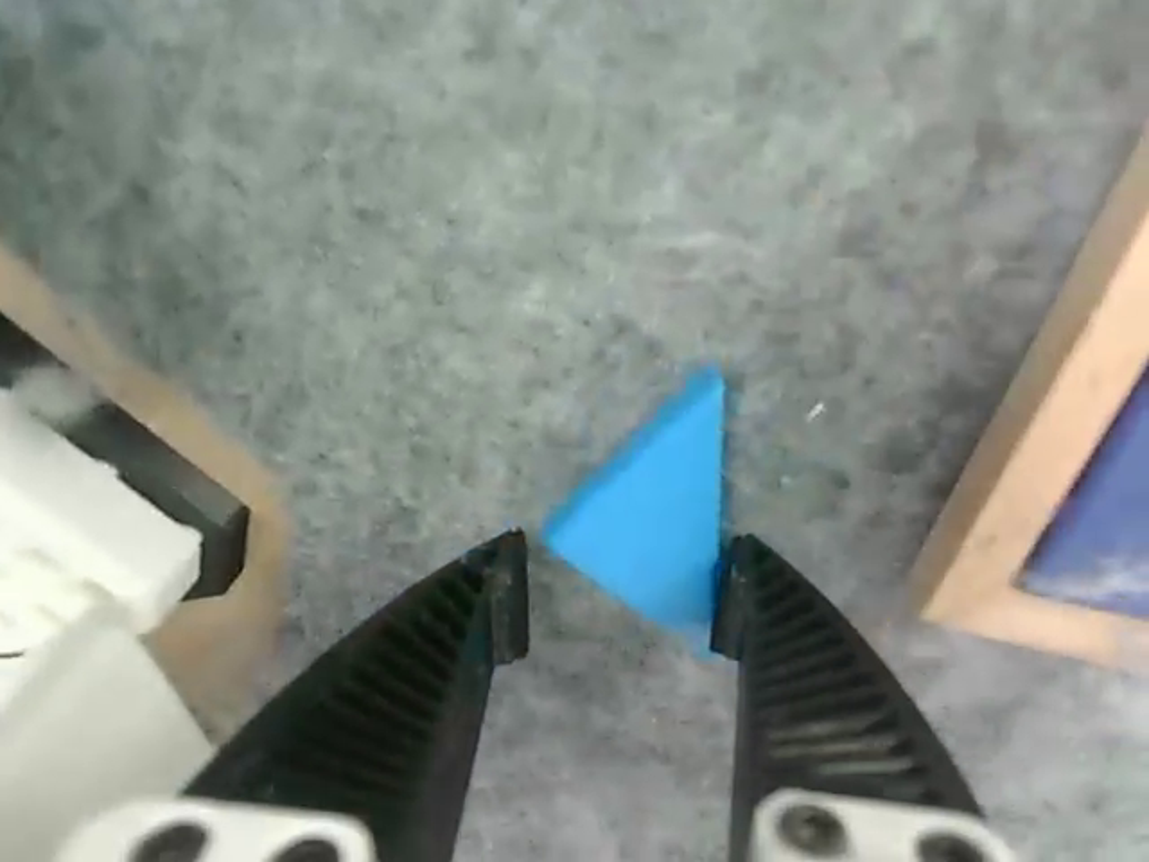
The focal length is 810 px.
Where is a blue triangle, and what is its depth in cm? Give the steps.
Location: (640, 525)
Edges: (576, 493), (722, 505)
Span in the image = sqrt((722 - 576)^2 + (505 - 493)^2) = 146 px
Real span ≈ 2.2 cm
Depth = focal length * real span / span in the image = 810 * 2.2 / 146 = 12.2 cm
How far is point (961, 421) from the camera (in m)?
0.118
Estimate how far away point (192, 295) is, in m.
0.111
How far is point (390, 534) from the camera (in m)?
0.129
